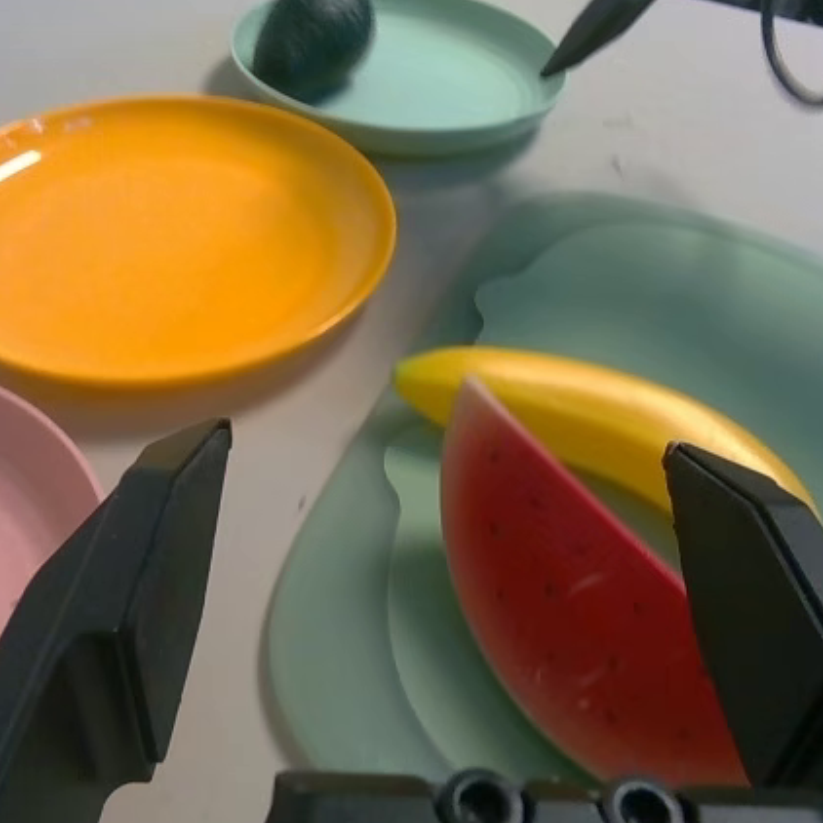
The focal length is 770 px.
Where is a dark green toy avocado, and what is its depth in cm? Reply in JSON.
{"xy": [313, 32], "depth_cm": 40.7}
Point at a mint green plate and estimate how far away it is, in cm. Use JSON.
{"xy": [441, 71], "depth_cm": 45.9}
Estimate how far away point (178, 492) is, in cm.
10.0
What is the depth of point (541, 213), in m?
0.37
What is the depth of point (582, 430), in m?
0.24
